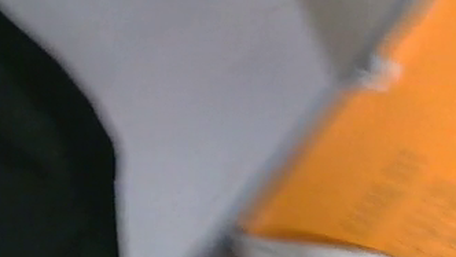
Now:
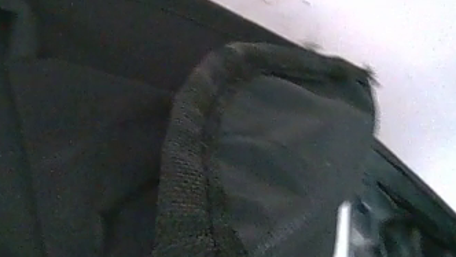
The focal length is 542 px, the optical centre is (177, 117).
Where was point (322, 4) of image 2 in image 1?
hidden
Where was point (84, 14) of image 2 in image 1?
out of view
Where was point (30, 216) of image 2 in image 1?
out of view
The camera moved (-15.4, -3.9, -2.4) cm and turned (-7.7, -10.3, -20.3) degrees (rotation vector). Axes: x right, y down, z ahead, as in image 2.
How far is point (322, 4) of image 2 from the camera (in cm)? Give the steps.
Same point in image 1: hidden, so can't triangulate
Depth by eye ≈ 46.9 cm
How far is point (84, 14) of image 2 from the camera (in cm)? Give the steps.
Same point in image 1: out of view, so can't triangulate
Depth by eye ≈ 36.0 cm
